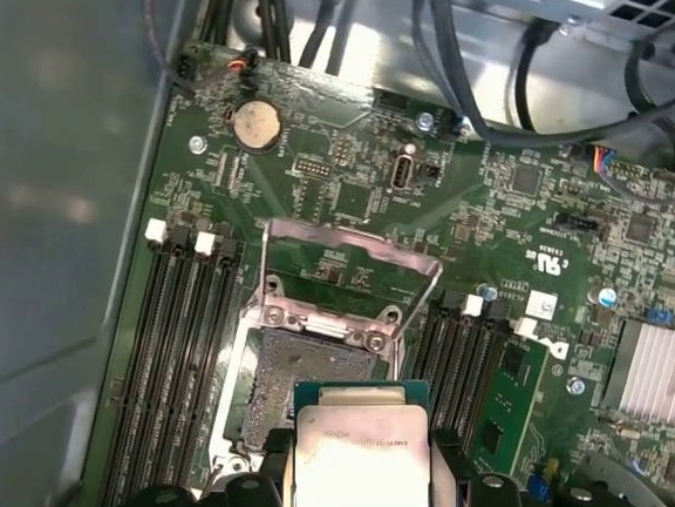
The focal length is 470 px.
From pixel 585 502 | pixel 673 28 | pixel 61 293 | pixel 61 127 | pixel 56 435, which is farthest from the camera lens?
pixel 673 28

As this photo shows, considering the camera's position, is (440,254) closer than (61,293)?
No

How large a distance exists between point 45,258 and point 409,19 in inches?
7.31

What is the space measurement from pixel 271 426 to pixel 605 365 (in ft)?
0.518

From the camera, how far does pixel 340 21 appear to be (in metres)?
0.221

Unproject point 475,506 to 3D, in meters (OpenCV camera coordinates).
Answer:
(0.030, 0.054, 0.098)

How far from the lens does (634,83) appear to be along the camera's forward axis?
7.87 inches

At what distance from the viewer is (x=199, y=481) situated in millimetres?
210

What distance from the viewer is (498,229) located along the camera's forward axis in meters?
0.212

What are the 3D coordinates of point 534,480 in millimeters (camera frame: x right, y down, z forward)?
(92, 106, 213)

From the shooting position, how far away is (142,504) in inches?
3.92

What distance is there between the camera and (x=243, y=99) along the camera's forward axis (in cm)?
20.6

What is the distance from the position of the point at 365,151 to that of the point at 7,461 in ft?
0.584

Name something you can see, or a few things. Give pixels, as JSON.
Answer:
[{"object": "cpu cover", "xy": [347, 238]}]

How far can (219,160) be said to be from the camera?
207mm

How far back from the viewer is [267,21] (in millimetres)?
214

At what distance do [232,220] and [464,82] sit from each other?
111 mm

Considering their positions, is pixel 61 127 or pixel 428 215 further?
pixel 428 215
